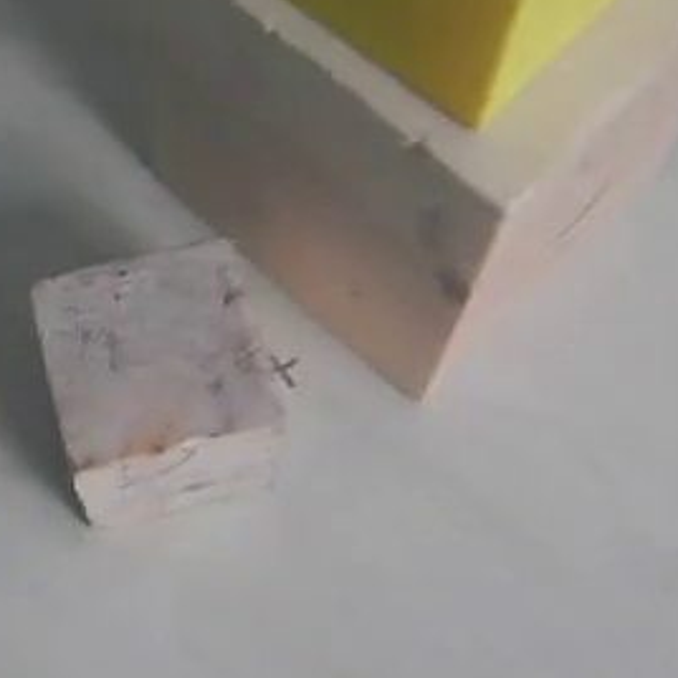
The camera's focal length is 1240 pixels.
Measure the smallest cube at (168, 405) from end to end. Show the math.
Physical size ≈ 5.1 cm
Opposite edges: (135, 260), (192, 507)
Size in pixels = √((192 - 135)² + (507 - 260)²) = 253 px
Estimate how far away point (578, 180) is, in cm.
21.1
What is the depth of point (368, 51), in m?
0.19
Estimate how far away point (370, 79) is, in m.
0.19
